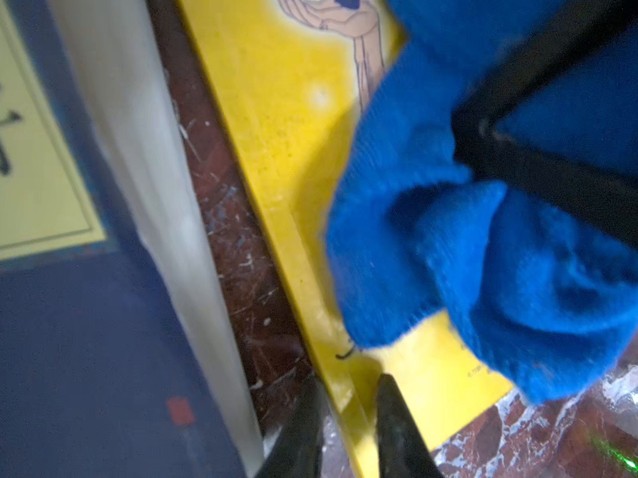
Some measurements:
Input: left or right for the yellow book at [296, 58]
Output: left
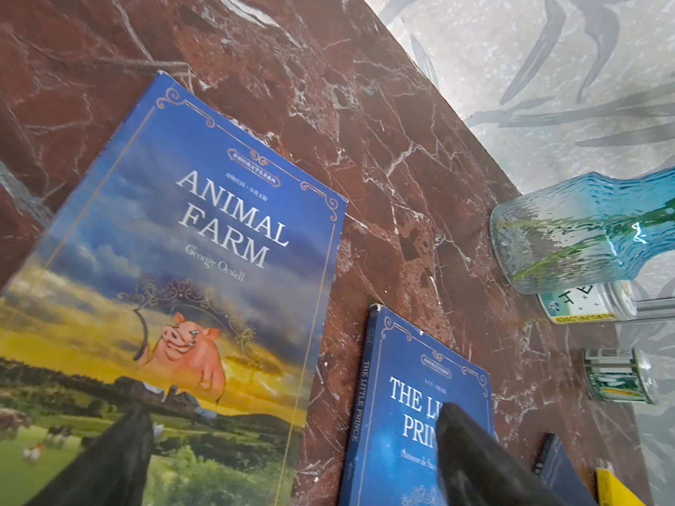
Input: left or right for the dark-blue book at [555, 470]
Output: right
